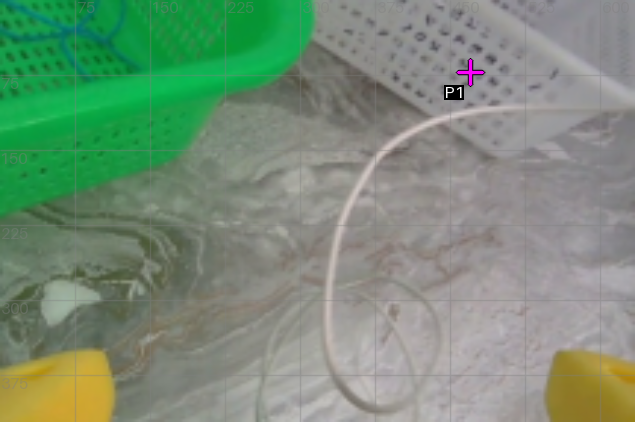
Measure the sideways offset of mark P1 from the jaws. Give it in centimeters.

right 8.7

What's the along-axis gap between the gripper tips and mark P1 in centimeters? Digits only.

24.3

